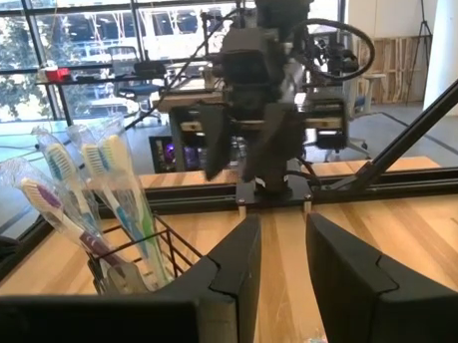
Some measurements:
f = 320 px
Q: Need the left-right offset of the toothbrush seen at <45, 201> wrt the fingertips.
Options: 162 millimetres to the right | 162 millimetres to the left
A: 162 millimetres to the left
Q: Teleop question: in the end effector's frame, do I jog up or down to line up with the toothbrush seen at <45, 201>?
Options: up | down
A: down
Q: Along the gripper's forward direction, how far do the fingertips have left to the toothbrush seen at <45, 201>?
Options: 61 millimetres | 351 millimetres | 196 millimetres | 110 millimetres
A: 110 millimetres
